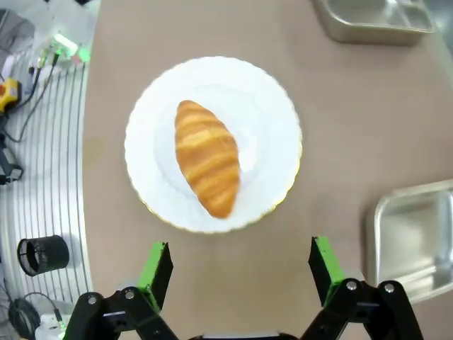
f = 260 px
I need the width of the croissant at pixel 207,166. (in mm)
68 mm
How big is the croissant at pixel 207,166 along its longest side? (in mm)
125 mm
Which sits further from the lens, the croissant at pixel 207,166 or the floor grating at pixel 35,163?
The floor grating
